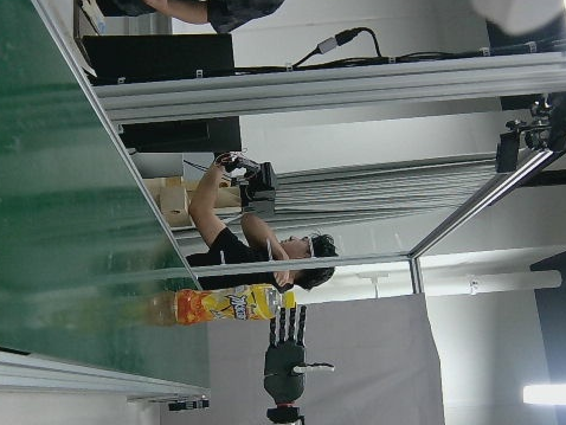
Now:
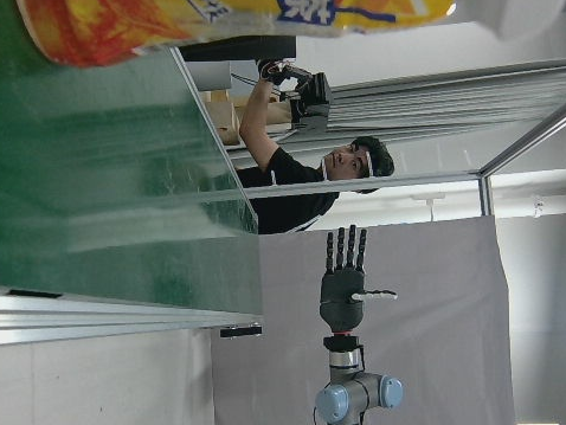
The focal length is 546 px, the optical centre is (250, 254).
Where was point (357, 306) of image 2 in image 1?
[298, 378]
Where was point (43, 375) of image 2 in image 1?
out of view
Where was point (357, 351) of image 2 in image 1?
[298, 422]
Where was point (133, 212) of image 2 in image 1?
[88, 289]
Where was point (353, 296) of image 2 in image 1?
[294, 369]
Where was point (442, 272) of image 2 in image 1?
[379, 346]
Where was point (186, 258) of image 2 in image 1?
[133, 329]
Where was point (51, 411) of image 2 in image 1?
out of view
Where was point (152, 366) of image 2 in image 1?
out of view
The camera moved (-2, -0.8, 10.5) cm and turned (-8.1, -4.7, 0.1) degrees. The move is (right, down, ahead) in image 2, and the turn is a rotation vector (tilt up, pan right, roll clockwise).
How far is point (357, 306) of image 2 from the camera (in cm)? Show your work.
Match in image 1: (298, 378)
Lens distortion: small
Without the rotation = (298, 378) rotated by (8.1, 4.7, -0.1) degrees = (342, 300)
Shift in x = 342 - 357 = -15 px
Pixels from centre = 342 - 250 = 92 px
Depth = (focal length * move right - pixels from centre * move ahead) / shift = (546 * (-2) - 92 * 10.5) / (-15) = (-1092 - 966) / (-15) = -2058 / (-15) = 137.2 cm
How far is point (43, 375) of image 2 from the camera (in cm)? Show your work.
Match in image 1: out of view, so can't triangulate
Depth by eye ≈ 65.5 cm
